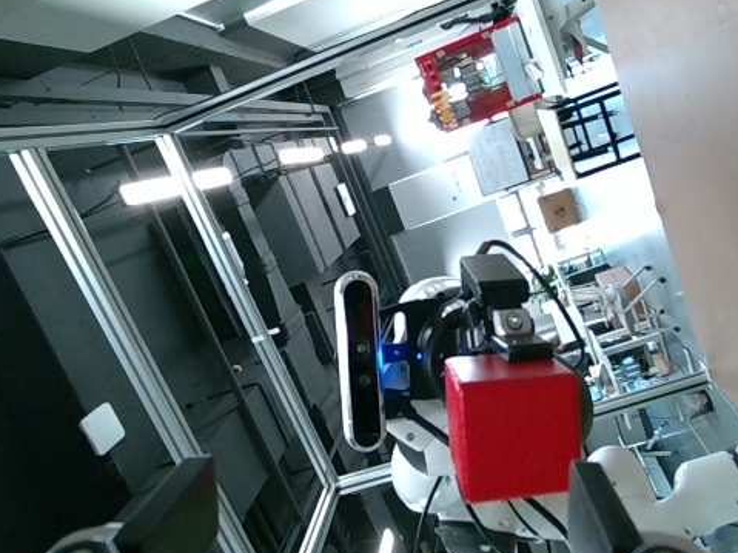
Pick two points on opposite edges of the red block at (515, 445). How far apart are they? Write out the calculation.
True size ≈ 6.5 cm
Edge pixels: (509, 363), (520, 498)
Apparent size = sqrt((520 - 509)^2 + (498 - 363)^2) = 135 px
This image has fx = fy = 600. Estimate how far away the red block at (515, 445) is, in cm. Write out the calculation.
Distance = focal length * true size / apparent size = 600 * 6.5 / 135 = 28.9 cm
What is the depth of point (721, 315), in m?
1.338
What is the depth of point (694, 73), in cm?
101.3
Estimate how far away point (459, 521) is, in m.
0.673
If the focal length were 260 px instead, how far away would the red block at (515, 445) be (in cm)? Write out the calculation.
Distance = focal length * true size / apparent size = 260 * 6.5 / 135 = 12.5 cm
